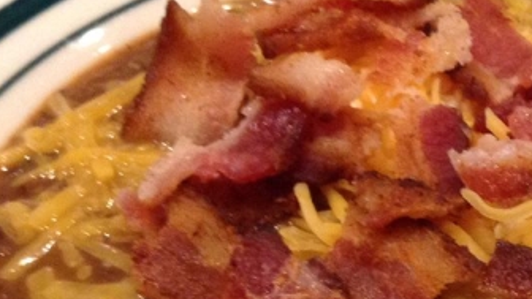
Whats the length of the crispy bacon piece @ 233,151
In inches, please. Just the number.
1.5
